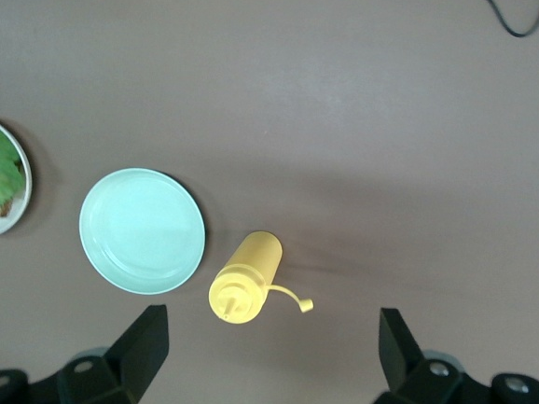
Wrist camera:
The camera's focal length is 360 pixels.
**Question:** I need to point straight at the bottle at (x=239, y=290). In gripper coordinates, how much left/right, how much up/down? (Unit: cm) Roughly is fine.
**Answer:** The gripper should go 5 cm to the left and 8 cm down.

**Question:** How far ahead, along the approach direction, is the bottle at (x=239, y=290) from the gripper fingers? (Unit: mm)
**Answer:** Roughly 221 mm ahead of the tips.

